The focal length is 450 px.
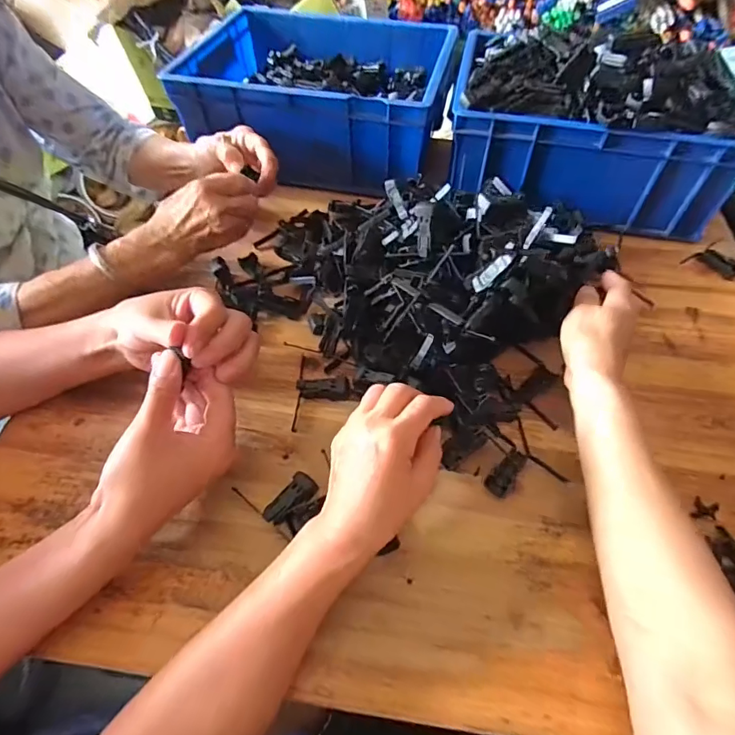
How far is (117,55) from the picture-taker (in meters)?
1.282

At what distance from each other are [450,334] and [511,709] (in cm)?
28.1

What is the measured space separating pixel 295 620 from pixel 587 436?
0.244m

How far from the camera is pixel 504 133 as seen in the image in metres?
0.520

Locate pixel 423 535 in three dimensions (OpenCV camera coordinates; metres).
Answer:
(0.045, 0.132, 0.348)

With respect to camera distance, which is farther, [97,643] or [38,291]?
[38,291]

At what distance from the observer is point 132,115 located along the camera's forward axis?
1367 millimetres

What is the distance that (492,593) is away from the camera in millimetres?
324

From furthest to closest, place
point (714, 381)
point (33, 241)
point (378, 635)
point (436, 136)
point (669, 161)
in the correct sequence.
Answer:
point (436, 136)
point (33, 241)
point (669, 161)
point (714, 381)
point (378, 635)

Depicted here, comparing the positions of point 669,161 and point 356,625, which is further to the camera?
point 669,161

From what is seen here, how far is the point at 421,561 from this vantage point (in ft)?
1.103

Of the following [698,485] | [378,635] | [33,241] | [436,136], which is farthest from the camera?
[436,136]

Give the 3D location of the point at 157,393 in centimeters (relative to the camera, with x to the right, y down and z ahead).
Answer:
(-14.7, 1.8, 31.9)

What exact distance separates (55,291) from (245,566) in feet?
1.097

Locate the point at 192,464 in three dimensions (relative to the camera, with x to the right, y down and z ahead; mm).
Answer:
(-122, 68, 317)

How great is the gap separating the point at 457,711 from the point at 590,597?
12.5 centimetres

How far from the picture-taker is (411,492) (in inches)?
11.65

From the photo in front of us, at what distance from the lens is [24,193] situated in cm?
66.7

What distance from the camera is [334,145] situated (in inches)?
23.14

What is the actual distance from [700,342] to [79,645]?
0.619 metres

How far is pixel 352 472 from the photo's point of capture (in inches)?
11.41

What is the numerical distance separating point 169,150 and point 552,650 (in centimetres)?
68.6

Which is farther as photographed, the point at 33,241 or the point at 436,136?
the point at 436,136
